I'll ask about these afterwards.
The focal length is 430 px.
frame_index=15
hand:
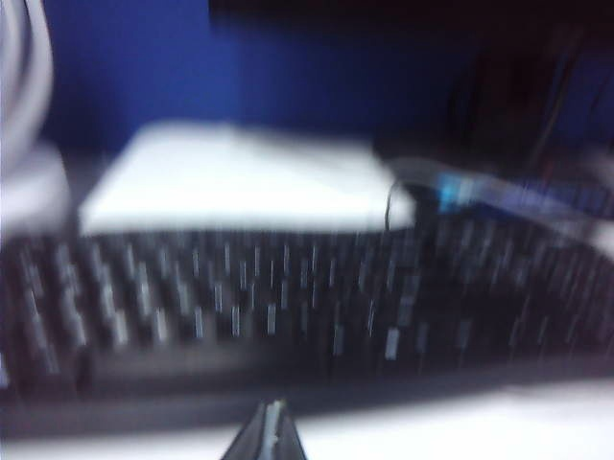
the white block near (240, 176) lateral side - left
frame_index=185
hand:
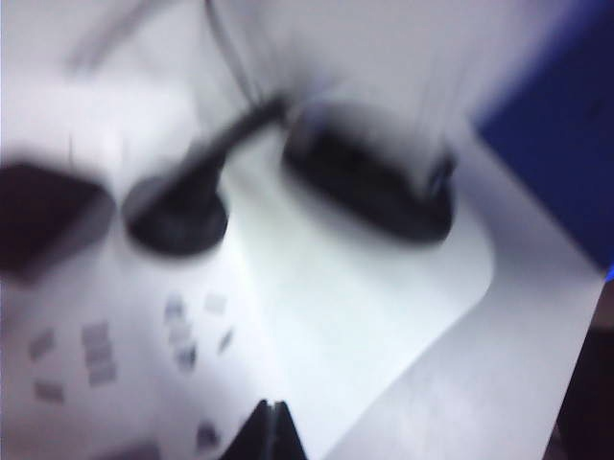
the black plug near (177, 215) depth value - 6.1 inches
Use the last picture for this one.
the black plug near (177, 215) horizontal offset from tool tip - left by 1.6 inches
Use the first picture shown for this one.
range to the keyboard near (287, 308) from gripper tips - 6.0 inches
